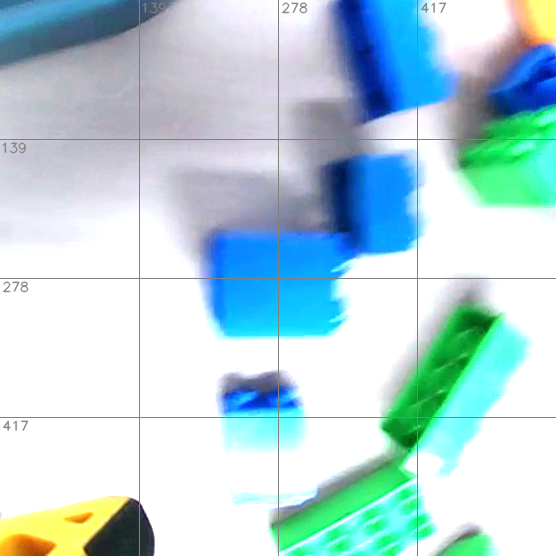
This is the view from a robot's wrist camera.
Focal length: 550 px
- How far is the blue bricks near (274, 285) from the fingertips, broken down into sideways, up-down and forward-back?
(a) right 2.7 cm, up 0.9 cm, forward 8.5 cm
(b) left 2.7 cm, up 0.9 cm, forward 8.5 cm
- (b) left 2.7 cm, up 0.9 cm, forward 8.5 cm
